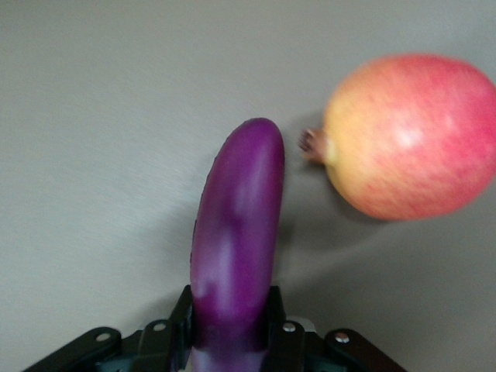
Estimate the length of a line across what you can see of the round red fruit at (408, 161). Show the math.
Physical span ≈ 7.1 cm
Edge pixels: (408, 55), (408, 219)
Apparent span = 219 - 55 = 164 px
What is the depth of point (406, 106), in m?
0.12
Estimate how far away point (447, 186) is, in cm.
12.0
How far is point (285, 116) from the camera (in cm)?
18.2
